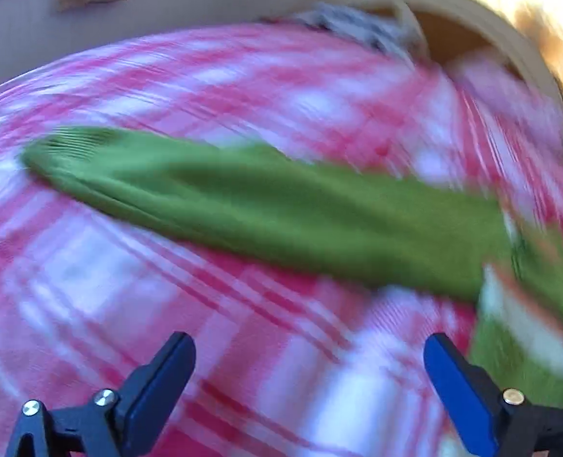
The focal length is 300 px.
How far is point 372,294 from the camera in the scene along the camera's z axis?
16.0cm

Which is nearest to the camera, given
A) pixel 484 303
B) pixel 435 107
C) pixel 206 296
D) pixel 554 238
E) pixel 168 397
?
pixel 168 397

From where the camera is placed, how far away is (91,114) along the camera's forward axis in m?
0.244

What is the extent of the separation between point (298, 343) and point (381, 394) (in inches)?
1.81

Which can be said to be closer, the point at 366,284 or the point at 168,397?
the point at 168,397

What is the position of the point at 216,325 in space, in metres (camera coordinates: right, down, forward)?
(-0.030, 0.043, 0.127)

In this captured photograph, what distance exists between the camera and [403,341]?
0.138 m

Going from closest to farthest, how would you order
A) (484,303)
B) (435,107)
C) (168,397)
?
(168,397)
(484,303)
(435,107)

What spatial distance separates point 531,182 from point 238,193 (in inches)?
22.69

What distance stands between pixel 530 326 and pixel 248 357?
0.624ft

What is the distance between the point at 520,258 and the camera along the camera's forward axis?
0.206 meters

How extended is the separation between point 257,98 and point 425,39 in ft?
5.012

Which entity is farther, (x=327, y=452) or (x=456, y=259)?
(x=456, y=259)

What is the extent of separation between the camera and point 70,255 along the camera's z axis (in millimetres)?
132

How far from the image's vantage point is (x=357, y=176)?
23.9 centimetres

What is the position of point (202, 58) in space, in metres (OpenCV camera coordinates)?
(-0.140, -0.291, 0.437)

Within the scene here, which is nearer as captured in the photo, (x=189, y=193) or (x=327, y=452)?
(x=327, y=452)

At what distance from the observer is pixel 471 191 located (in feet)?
0.918

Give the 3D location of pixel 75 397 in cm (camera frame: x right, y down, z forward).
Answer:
(-8.7, 6.5, 8.5)

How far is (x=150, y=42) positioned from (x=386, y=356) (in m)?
0.686

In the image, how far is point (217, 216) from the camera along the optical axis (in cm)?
16.5

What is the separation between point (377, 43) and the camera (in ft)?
3.761

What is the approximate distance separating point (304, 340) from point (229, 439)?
58 mm
